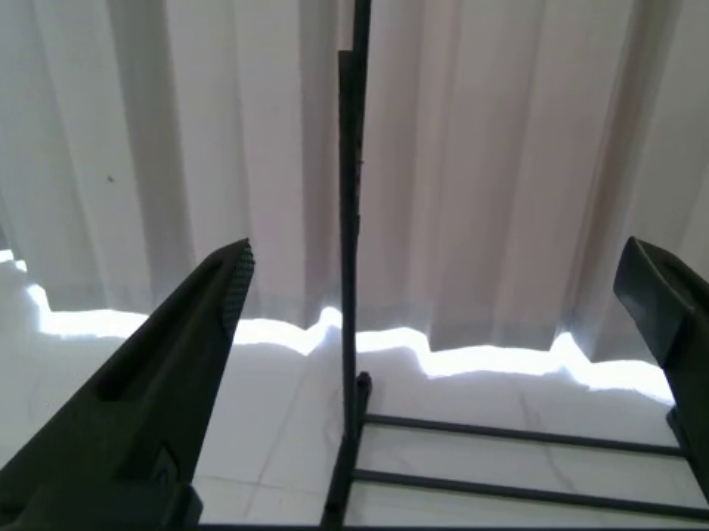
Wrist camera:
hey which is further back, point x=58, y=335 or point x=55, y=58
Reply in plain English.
I think point x=58, y=335.
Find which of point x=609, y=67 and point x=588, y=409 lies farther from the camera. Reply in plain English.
Point x=588, y=409 is farther.
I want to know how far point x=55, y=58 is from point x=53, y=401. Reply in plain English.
It comes to 28.3 inches.
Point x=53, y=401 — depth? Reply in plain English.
Estimated at 41.8 inches.
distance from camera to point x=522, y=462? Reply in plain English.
I'd say 36.7 inches.
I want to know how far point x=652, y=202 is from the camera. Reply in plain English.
About 39.0 inches.
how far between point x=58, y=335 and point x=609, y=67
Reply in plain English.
Best guess: 54.4 inches.
